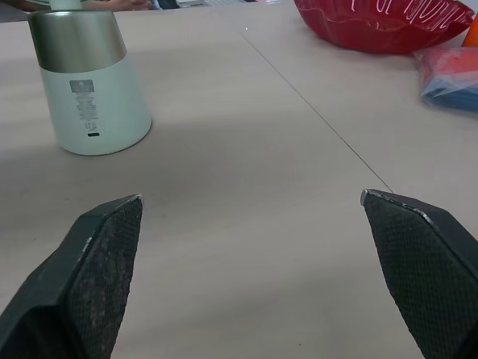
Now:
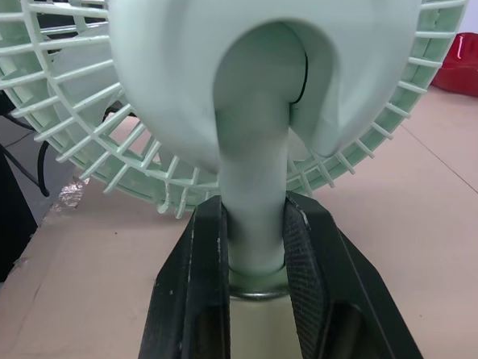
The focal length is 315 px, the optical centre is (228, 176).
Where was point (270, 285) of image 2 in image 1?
moved
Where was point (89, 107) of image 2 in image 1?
out of view
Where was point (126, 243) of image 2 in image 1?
out of view
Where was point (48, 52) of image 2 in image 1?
out of view
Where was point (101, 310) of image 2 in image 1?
out of view
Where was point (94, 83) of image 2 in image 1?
out of view
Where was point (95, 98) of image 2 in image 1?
out of view
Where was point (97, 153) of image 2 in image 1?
out of view
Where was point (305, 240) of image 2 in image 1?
on the gripper
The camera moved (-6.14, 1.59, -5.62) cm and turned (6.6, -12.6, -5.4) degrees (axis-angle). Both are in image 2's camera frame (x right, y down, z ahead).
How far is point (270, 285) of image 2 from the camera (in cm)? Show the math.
Same point in image 1: it moved, so can't triangulate
Depth by eye: about 9.6 cm
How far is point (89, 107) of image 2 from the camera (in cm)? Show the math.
Same point in image 1: out of view, so can't triangulate
Depth by eye: about 9.2 cm
